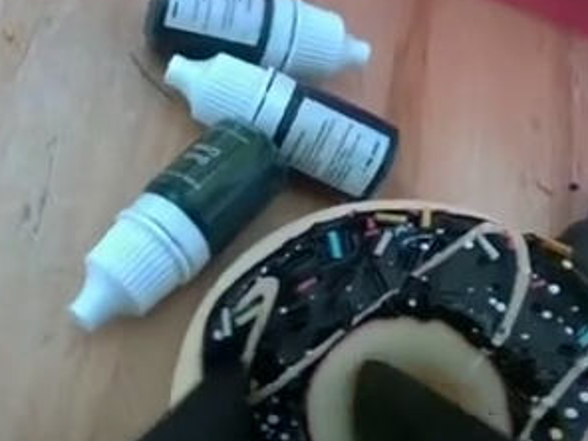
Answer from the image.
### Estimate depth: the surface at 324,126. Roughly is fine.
13 cm

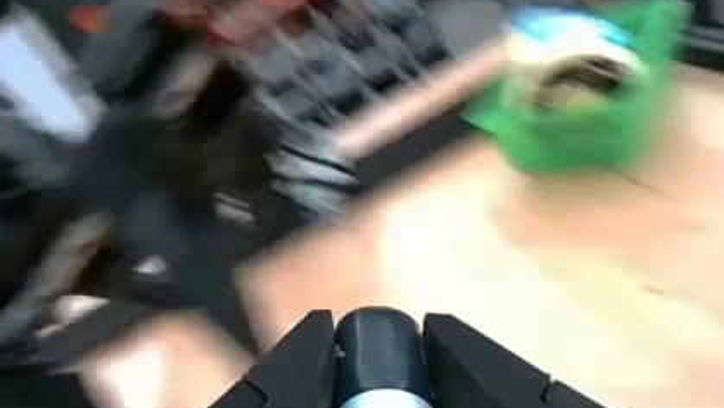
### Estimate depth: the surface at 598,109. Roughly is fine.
38 cm

